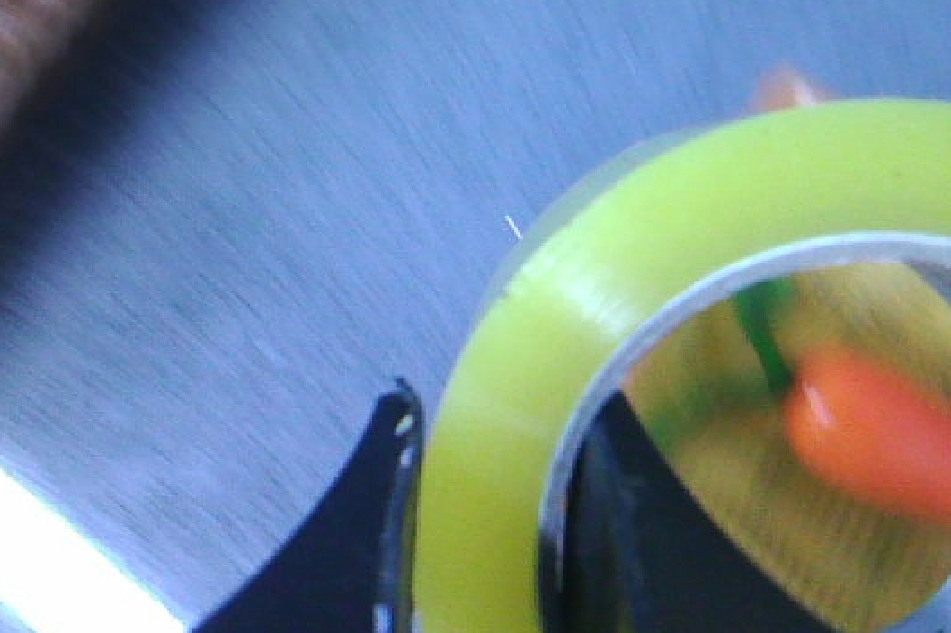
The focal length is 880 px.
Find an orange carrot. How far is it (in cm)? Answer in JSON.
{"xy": [867, 430], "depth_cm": 31.0}
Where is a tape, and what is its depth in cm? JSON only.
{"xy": [926, 184], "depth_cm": 9.2}
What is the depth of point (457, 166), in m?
0.398
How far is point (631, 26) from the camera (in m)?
0.427
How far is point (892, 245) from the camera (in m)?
0.091
